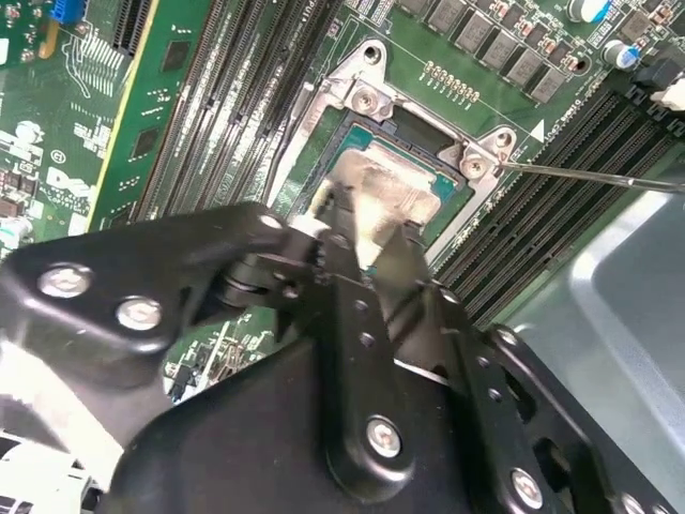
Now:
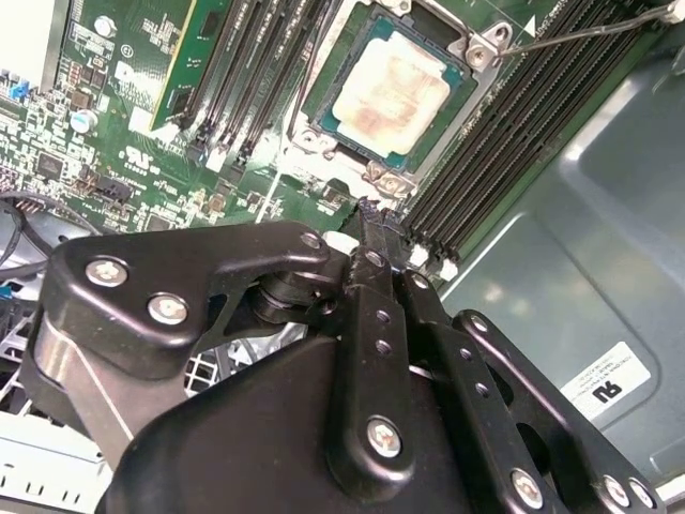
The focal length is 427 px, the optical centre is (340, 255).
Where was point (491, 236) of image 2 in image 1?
hidden
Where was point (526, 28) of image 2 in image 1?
[532, 133]
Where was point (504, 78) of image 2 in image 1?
[506, 185]
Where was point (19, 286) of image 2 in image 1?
out of view
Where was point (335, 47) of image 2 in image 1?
[303, 152]
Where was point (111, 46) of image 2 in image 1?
[40, 152]
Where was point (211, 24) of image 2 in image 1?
[147, 142]
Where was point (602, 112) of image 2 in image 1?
[621, 222]
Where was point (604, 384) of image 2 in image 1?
out of view
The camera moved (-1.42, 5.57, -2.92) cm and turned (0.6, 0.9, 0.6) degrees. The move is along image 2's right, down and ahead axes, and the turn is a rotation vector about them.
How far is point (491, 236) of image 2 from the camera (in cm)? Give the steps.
In image 1: hidden, so can't triangulate
Depth ~ 23.7 cm
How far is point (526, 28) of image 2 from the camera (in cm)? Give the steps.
In image 1: (532, 133)
Lens distortion: small
Corrected for the turn = (532, 133) rotated by (-0.6, -0.9, -0.6) degrees = (522, 137)
Parallax in y = 137 - 28 = 109 px
Pixels from centre = 137 - 255 = -118 px
Depth = (focal length * move down - pixels from centre * move ahead) / parallax = (427 * 5.57 - (-118) * (-2.92)) / 109 = (2378.39 - 344.56) / 109 = 2033.83 / 109 = 18.7 cm
